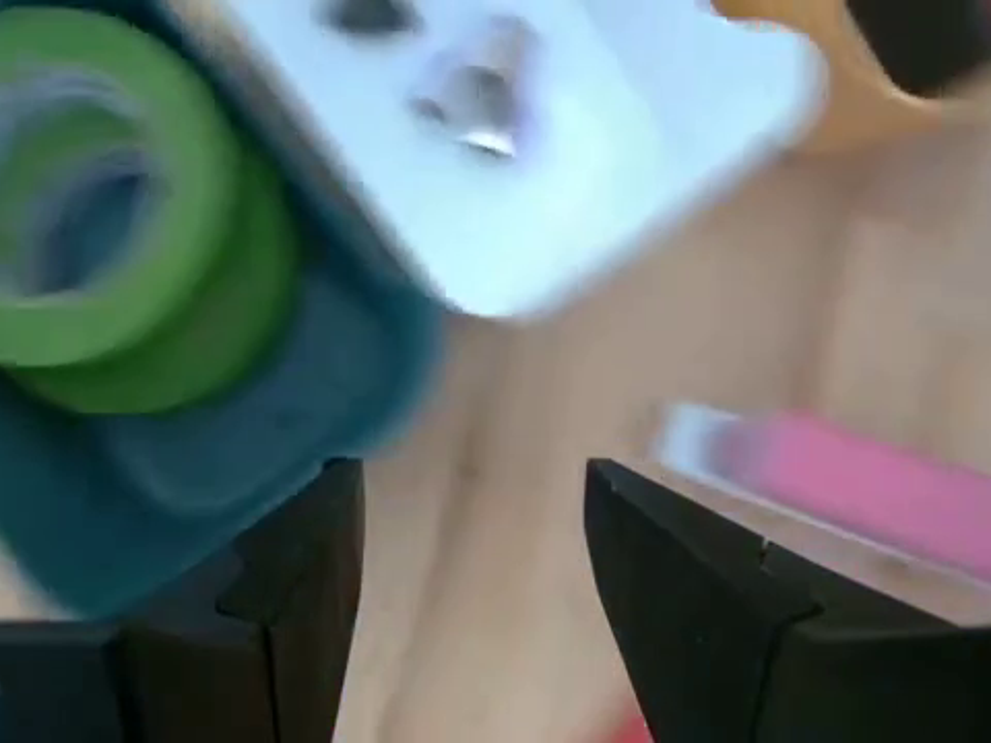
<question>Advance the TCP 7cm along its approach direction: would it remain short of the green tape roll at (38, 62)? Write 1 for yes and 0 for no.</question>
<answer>1</answer>
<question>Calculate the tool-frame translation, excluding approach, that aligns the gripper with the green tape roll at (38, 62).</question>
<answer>13.7cm to the left, then 7.9cm up</answer>
